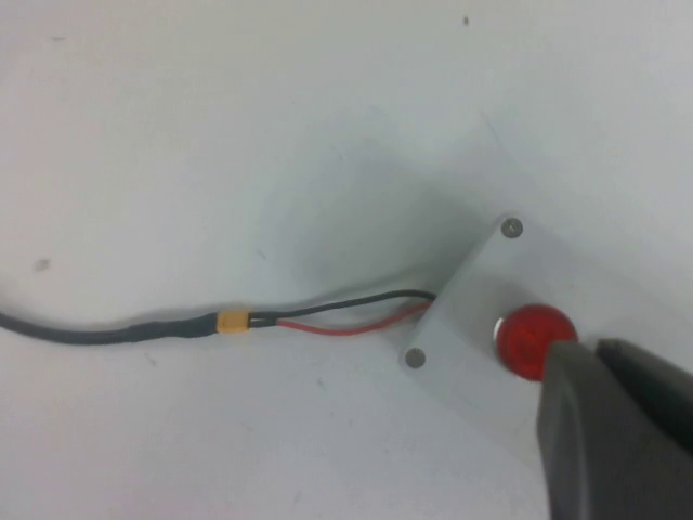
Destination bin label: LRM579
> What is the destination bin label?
The destination bin label is LRM579.
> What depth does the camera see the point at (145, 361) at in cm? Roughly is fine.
The scene depth at the point at (145, 361) is 33 cm.
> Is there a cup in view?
No, there is no cup in view.
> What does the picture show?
A pale box with a round red button sits on a white surface, with red and black wires running from it to a yellow connector on a black cable, and a dark object at the lower right edge.
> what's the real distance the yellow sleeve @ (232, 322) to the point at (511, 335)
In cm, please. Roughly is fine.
Measured in 3D, the distance from the yellow sleeve @ (232, 322) to the point at (511, 335) is 15 cm.
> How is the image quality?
Slightly soft, with even lighting.
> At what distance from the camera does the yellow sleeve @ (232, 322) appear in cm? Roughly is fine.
The distance between the lens and the yellow sleeve @ (232, 322) is 32 cm.
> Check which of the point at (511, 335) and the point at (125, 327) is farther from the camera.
Of the two, the point at (511, 335) and the point at (125, 327), the farther is the point at (125, 327).
